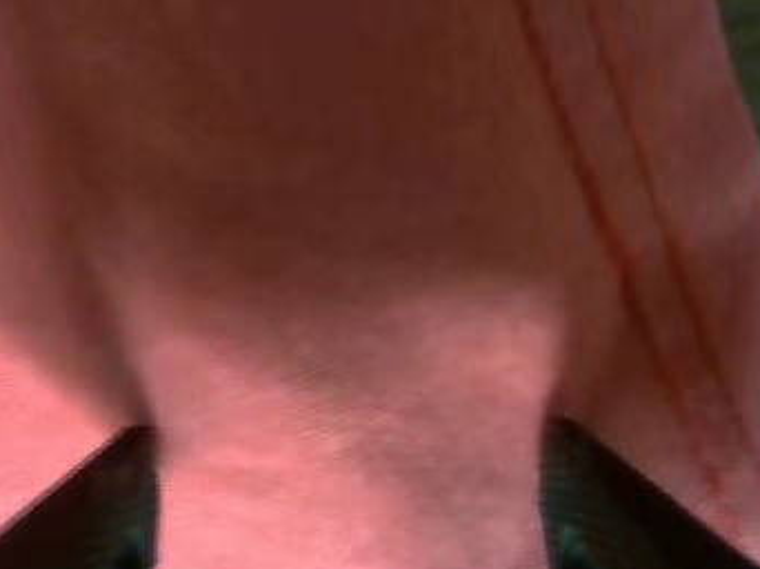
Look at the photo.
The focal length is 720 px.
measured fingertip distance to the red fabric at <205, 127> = 0.050 m
